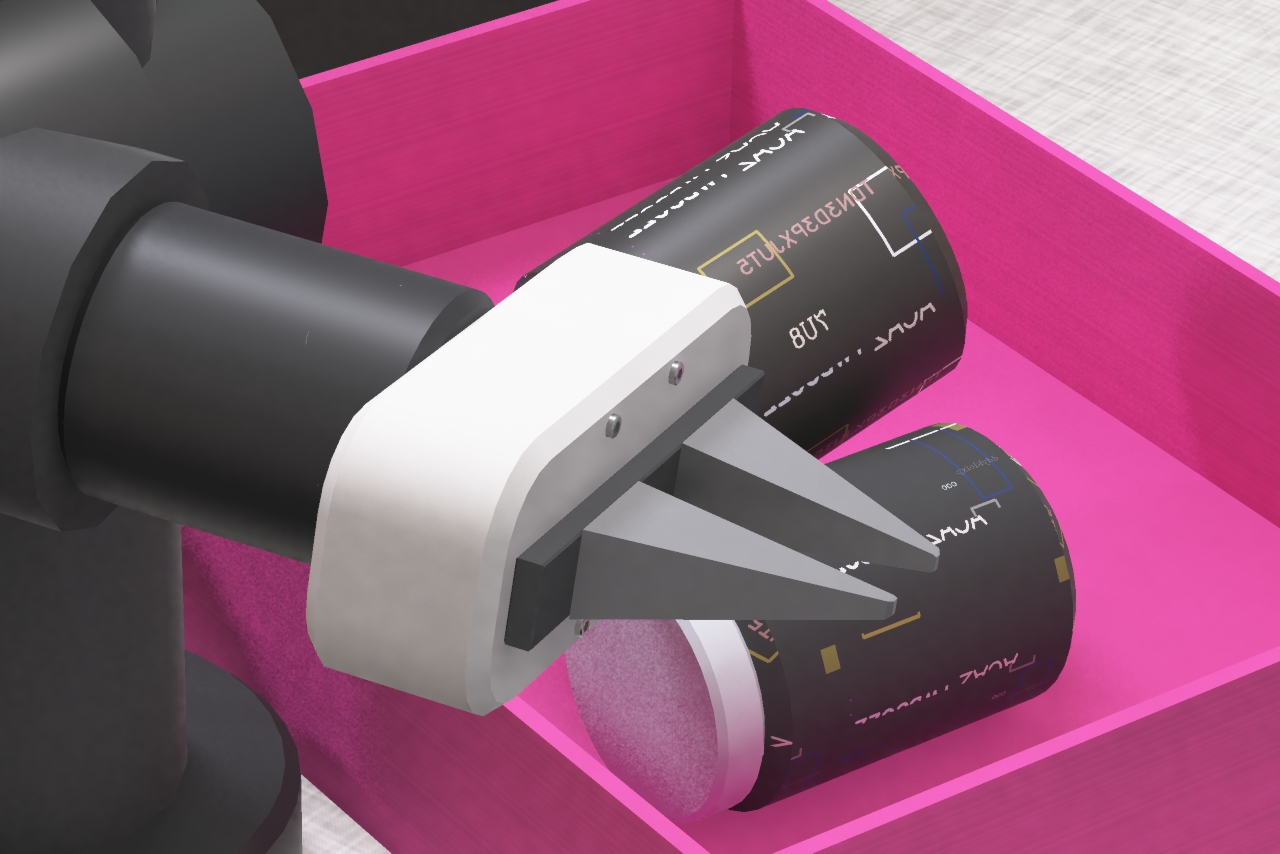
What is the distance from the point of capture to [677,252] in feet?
4.77

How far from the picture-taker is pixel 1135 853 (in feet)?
4.54

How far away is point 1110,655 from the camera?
151.5 centimetres

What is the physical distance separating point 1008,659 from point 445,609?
1.314 ft

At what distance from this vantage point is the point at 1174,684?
1.50m

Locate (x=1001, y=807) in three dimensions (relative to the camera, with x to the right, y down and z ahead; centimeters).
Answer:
(8.8, 9.3, 134.4)

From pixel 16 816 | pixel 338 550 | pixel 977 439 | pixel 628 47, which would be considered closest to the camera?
pixel 338 550

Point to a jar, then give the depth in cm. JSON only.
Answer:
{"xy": [844, 680], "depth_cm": 141.2}

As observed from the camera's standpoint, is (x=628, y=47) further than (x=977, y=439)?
Yes

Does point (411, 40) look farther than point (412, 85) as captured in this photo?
Yes

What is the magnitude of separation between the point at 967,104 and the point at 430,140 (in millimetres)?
166

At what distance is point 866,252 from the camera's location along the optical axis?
4.797 feet

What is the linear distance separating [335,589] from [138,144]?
13.7cm

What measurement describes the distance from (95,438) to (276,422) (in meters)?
0.04

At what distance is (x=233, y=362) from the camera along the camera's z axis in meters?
1.12

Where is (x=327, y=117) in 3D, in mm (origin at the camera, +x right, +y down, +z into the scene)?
(-93, -92, 1648)

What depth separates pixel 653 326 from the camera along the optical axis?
3.718 ft

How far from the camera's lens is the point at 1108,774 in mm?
1363
